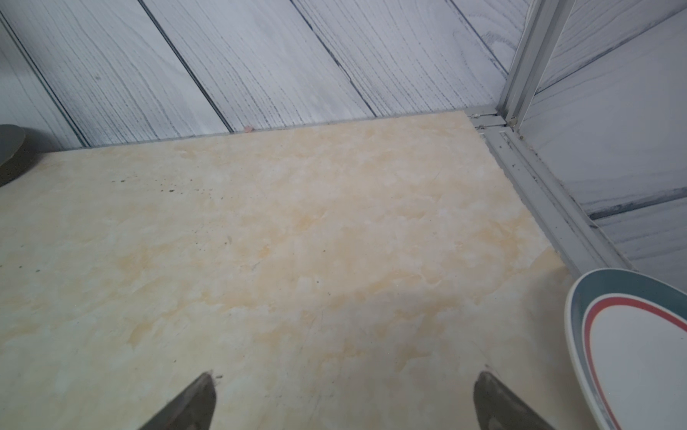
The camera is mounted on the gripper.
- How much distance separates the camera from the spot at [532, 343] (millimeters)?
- Approx. 173 millimeters.
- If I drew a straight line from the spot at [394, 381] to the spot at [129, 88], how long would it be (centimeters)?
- Approx. 47.3 centimeters.
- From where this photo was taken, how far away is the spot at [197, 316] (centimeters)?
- Approx. 20.3 centimeters.
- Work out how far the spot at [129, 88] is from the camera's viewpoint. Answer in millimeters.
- Approx. 372 millimeters.
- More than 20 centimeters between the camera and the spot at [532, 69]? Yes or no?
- Yes.
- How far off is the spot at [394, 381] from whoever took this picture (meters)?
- Approx. 0.165 meters.
